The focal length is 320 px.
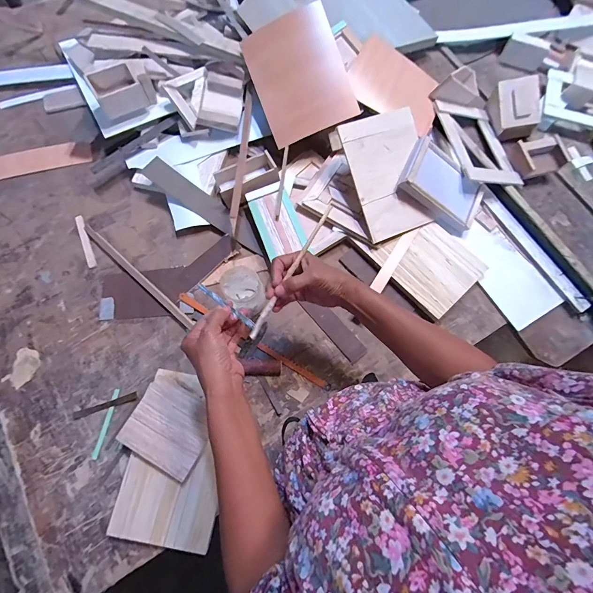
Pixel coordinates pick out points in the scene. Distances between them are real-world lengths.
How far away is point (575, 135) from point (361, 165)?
1.734 ft

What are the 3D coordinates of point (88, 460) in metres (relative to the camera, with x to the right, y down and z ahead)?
(-0.323, 0.255, 0.498)

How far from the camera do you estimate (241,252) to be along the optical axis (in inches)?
24.08

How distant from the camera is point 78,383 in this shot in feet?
1.753

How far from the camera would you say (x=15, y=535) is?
48.4 cm

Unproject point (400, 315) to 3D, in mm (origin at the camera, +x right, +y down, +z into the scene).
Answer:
(133, 24, 410)

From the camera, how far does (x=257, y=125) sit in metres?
0.670

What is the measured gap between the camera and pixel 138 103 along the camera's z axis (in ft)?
2.072

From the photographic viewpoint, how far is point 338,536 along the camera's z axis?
21.3cm

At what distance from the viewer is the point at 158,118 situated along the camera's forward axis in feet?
2.157

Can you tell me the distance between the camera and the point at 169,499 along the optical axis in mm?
469

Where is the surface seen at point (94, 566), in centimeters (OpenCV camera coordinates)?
(-29.0, 38.7, 46.0)

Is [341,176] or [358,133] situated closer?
[358,133]

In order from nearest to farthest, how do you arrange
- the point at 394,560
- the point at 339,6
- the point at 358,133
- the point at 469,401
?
1. the point at 394,560
2. the point at 469,401
3. the point at 358,133
4. the point at 339,6

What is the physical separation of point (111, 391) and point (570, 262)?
835 millimetres

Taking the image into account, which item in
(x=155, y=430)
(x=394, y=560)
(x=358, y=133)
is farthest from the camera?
(x=358, y=133)

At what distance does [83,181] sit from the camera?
64.8cm

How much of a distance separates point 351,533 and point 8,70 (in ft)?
3.527

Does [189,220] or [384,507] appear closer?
[384,507]

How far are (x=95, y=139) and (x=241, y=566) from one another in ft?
2.510

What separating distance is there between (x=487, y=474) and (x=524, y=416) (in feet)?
0.163

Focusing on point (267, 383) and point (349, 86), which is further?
point (349, 86)

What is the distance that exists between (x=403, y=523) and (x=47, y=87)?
1.003m
